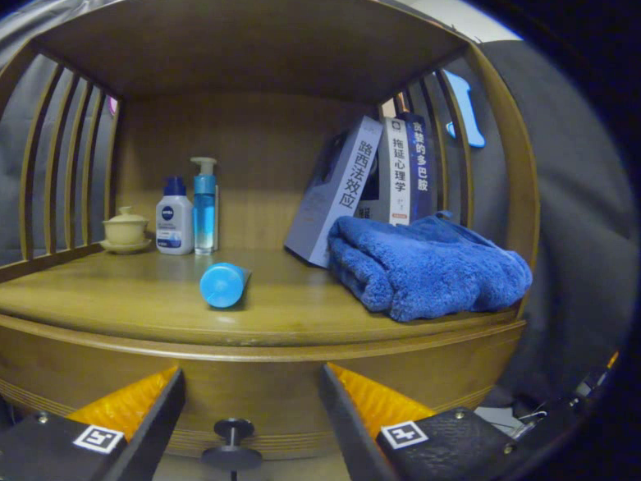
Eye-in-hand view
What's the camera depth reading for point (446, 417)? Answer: 7.3 cm
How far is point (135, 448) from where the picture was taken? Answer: 4.4 cm
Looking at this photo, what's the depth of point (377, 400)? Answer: 10.1 cm
